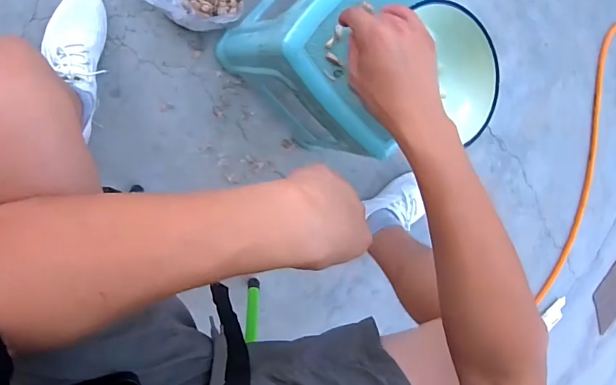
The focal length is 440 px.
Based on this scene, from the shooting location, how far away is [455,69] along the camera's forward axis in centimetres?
55.3

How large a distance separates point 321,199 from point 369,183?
0.681m

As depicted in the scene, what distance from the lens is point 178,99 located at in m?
0.745

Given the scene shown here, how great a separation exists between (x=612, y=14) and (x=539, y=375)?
1.562m

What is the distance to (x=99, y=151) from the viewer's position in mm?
709

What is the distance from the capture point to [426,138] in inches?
14.13

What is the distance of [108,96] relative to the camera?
2.286ft

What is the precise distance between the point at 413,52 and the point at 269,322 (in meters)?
0.762

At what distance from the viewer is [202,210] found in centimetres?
24.6

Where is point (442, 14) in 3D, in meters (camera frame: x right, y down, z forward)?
(0.184, -0.235, 0.534)

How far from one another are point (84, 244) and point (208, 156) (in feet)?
2.000

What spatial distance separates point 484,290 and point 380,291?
75.1 cm

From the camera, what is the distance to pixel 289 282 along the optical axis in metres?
0.978

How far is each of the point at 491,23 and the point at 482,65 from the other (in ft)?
1.857

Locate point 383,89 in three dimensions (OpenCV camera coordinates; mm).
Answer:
(65, -88, 366)

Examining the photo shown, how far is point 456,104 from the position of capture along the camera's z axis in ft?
1.831

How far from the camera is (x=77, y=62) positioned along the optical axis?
59.4 centimetres

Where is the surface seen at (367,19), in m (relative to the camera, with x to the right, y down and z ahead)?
(0.054, -0.149, 0.361)
